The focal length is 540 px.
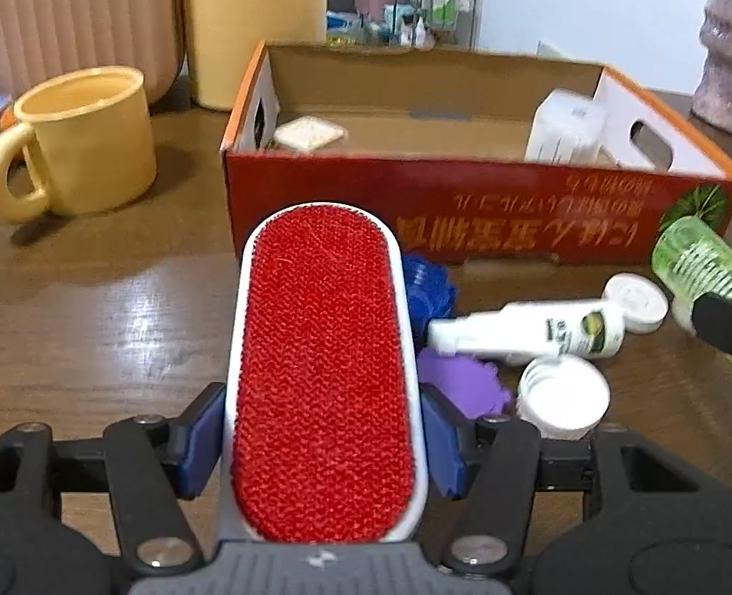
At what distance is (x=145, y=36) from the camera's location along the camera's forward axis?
1.323ft

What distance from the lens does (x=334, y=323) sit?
0.152 metres

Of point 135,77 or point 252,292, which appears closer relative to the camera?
point 252,292

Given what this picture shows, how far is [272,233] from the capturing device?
0.176 meters

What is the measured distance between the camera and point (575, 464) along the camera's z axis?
3.82 inches

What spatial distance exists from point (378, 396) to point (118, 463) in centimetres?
7.2

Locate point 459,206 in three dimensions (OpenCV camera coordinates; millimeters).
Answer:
(50, -48, 278)

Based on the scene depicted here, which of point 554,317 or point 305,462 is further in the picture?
point 554,317

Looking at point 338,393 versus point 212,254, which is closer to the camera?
point 338,393

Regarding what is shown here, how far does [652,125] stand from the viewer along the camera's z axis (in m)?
0.385

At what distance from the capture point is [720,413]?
231 millimetres

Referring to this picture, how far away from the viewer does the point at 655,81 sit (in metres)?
0.990

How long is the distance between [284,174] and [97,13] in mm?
291

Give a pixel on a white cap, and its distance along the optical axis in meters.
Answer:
(563, 394), 0.221 meters

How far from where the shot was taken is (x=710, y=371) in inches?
9.97

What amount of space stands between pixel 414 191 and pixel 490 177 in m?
0.040

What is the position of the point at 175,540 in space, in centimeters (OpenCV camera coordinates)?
(-2.5, 3.3, 6.3)

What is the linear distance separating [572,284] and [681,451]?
122 mm
